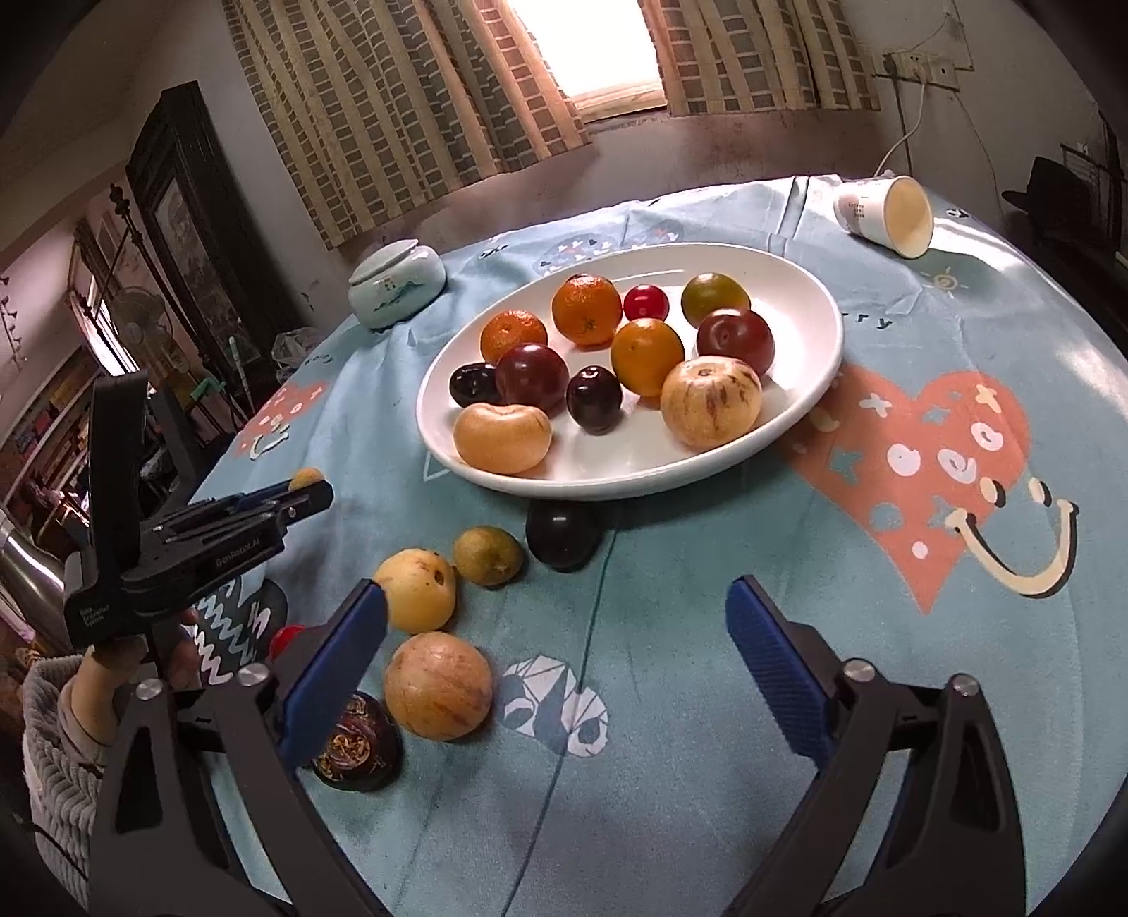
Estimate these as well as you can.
Operator: How is the paper cup positioned relative to the camera? Give its x, y, z in cm, where the axes are x forward, y right, z up.
Robot: [22.7, 26.2, 19.8]
